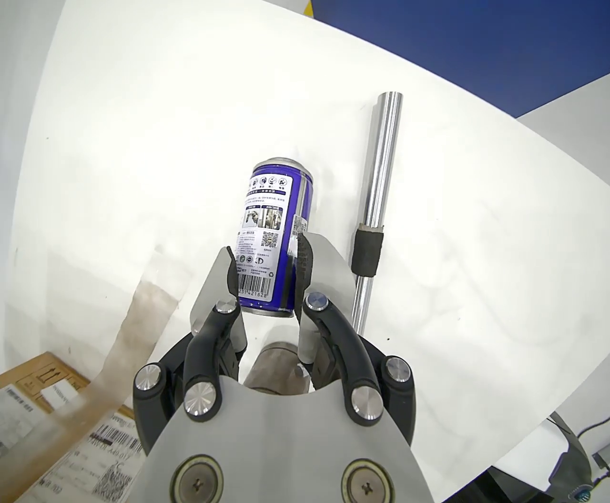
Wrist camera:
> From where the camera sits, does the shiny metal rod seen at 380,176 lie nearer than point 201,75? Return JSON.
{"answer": true}
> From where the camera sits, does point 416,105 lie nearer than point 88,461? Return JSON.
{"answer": true}
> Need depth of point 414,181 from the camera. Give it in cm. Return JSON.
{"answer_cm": 15.8}
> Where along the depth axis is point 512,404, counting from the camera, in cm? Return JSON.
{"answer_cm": 16.3}
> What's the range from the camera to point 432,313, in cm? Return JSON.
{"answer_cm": 16.9}
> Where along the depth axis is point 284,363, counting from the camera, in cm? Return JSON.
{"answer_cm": 17.6}
